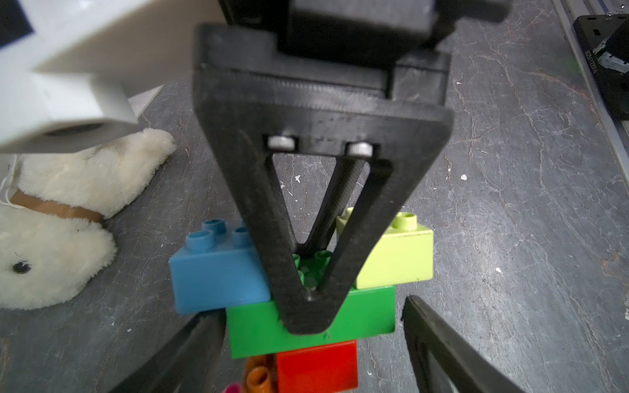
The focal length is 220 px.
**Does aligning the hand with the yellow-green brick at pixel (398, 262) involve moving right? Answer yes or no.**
yes

